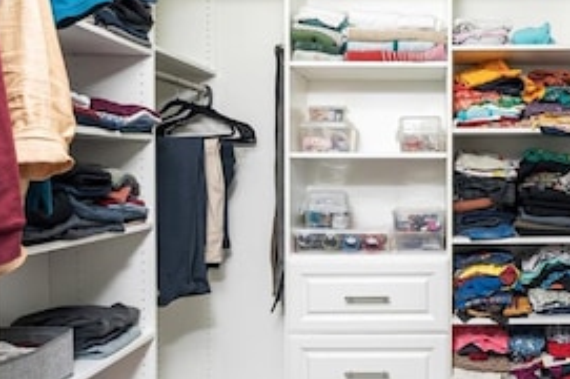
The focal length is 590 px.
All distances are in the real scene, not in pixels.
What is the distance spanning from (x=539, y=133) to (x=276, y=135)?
3.55 feet

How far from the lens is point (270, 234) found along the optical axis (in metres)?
2.62

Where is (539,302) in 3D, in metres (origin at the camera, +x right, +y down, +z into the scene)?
(0.95, 0.42, 2.04)

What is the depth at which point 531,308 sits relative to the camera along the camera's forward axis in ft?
6.79

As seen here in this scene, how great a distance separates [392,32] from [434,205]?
732 millimetres

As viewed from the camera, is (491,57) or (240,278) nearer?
(491,57)

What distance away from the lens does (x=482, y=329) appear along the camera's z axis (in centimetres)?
217

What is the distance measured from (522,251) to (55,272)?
66.1 inches

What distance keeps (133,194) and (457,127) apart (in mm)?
1121

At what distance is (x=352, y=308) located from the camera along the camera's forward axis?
2.17 m

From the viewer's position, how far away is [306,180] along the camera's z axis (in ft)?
8.31

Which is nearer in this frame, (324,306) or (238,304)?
(324,306)

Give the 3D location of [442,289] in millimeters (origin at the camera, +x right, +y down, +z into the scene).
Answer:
(582, 366, 2084)

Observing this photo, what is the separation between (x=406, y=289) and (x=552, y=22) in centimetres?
129

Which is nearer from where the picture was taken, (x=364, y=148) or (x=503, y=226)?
(x=503, y=226)

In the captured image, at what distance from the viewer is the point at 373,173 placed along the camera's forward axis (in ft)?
8.09

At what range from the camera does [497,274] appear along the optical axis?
2078mm

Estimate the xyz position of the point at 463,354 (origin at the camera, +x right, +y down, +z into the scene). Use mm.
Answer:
(690, 635, 2173)

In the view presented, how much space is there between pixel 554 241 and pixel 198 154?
133 cm

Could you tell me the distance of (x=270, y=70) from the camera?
2594 millimetres

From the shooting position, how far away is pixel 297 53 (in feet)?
7.42
